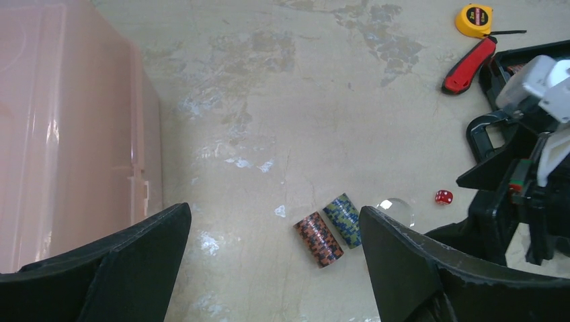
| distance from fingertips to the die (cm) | 37 |
